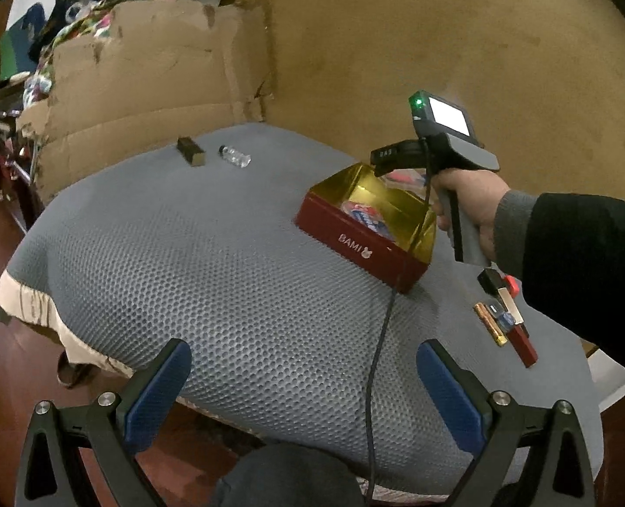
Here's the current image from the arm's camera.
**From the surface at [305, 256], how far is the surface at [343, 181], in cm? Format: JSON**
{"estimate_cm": 19.7}

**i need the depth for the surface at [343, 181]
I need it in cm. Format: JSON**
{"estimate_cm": 45.3}

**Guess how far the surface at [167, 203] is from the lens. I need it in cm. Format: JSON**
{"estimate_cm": 29.4}

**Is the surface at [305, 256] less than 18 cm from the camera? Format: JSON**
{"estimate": false}

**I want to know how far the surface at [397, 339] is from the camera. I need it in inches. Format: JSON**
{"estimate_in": 10.7}

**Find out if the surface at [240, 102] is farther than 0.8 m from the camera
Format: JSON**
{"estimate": false}

